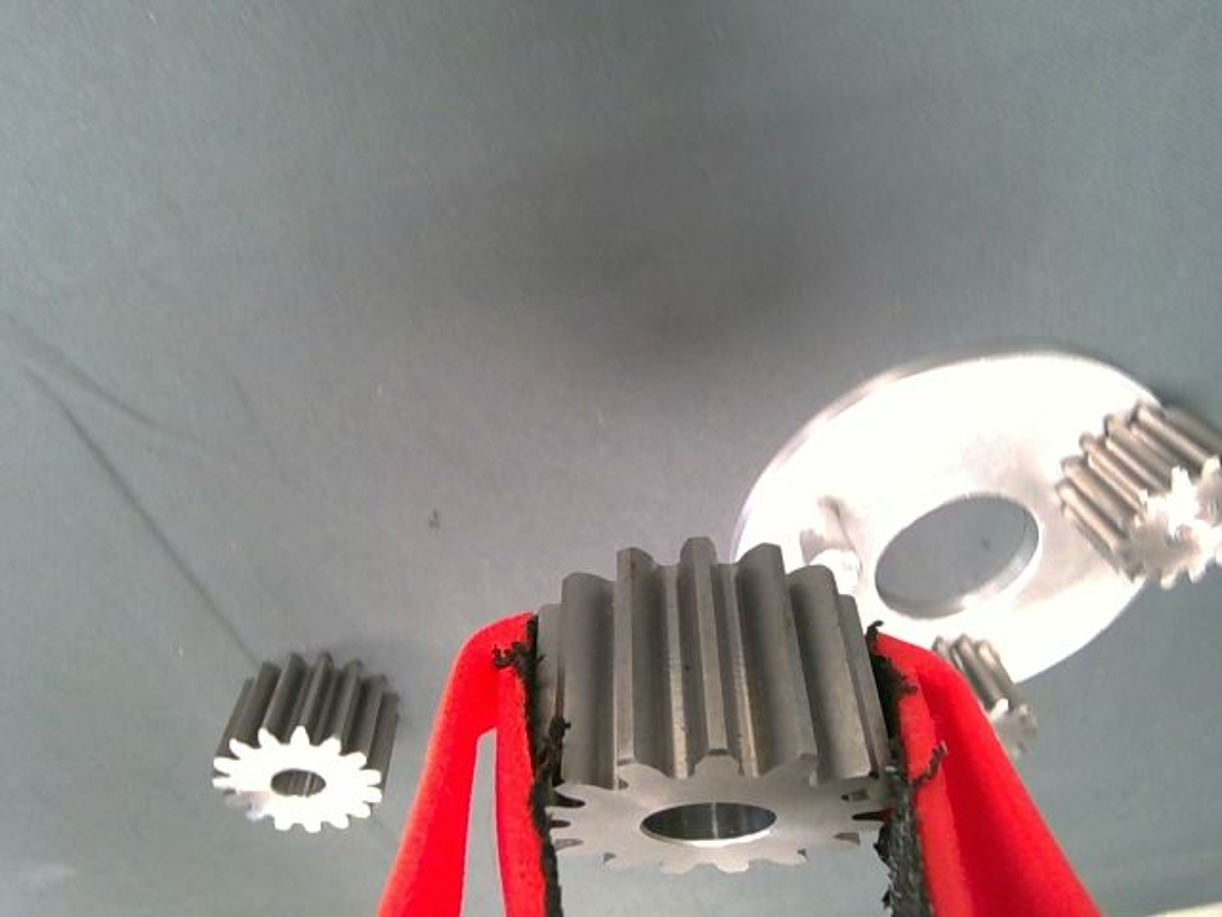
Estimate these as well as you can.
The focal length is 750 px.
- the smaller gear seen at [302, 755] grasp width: 4.8 centimetres.
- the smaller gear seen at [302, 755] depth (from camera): 21.7 centimetres.
